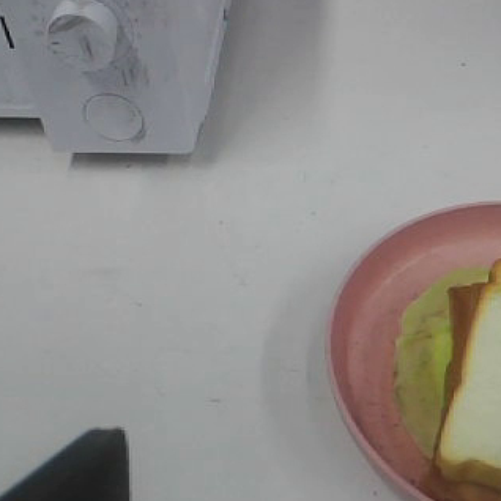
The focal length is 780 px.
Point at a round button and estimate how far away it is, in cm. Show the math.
Position in the image: (112, 115)
Edges: (85, 118), (142, 118)
Apparent size = 142 - 85 = 57 px
Actual size ≈ 3.5 cm
Distance = focal length * actual size / apparent size = 780 * 3.5 / 57 = 47.9 cm
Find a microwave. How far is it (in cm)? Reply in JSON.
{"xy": [84, 32], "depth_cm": 42.8}
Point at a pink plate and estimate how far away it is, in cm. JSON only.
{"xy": [467, 237], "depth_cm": 46.6}
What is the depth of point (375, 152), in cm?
54.0
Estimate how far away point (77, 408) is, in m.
0.407
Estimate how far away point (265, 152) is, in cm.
54.0
